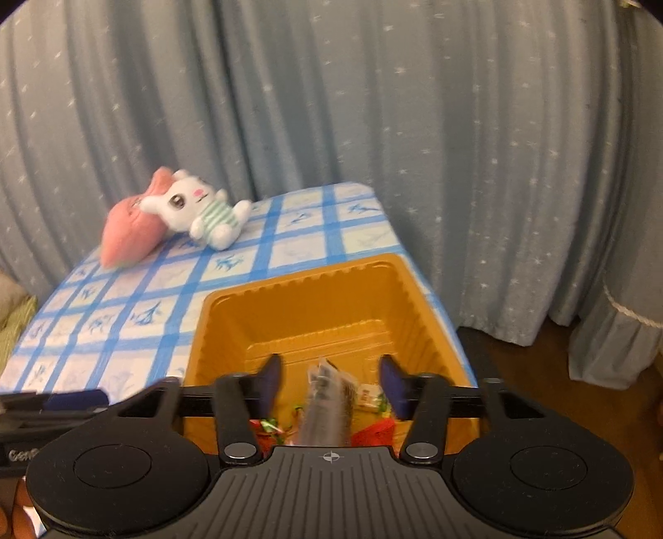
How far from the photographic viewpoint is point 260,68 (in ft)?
1.69

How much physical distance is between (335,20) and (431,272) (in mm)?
744

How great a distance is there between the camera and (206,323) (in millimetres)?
284

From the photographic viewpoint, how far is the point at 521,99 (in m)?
0.61

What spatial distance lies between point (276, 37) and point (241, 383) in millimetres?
721

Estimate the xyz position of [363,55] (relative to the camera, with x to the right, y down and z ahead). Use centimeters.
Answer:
(7.6, -52.6, 55.9)

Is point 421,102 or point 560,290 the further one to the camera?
point 560,290

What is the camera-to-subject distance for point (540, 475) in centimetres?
4.2

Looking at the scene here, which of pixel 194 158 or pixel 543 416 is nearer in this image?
pixel 543 416

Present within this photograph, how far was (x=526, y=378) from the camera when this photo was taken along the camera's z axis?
979 mm

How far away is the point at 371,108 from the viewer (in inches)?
25.53

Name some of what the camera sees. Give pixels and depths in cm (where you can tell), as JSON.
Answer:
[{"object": "orange plastic tray", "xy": [332, 307], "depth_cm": 32.8}, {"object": "dark clear-wrapped snack pack", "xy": [327, 398]}]

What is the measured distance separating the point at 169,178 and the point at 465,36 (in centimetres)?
77.1

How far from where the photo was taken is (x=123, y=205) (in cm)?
51.0

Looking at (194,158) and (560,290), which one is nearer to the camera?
(194,158)

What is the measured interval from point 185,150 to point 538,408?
0.75m

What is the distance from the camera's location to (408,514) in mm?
40

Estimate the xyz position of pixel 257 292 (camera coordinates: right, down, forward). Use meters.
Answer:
(-0.075, 0.005, 0.316)
